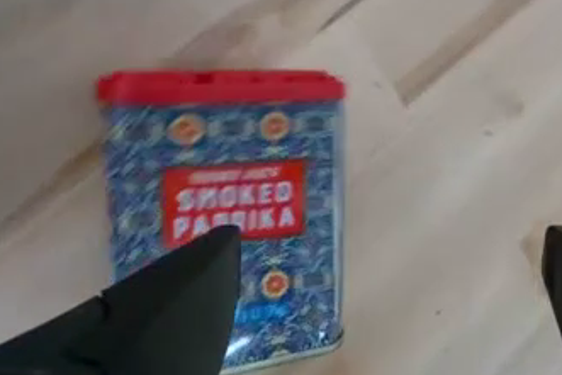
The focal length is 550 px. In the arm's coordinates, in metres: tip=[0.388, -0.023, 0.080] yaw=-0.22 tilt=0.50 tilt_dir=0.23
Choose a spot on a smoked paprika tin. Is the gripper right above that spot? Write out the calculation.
Smoked paprika tin: pixel (224, 139)
Spot straight below the gripper: (307, 199)
Gap right in the picture: about -0.022 m
Gap up in the picture: about 0.018 m
Picture right, in the arm's axes = (cos(yaw), sin(yaw)) = (cos(-0.22), sin(-0.22)) = (0.976, -0.218)
Picture up, in the arm's axes = (-sin(yaw), cos(yaw)) = (0.218, 0.976)
Move = gap right * picture right + gap up * picture up = -0.022 * (0.976, -0.218) + 0.018 * (0.218, 0.976) = (-0.018, 0.022) m
Goal = tip + move = (0.388, -0.023) + (-0.018, 0.022) = (0.370, -0.001) m
Length of the move = sqrt((-0.018)^2 + 0.022^2) = 0.028 m
Lined up (within 0.02 m)? 0.028 >= 0.02, so no
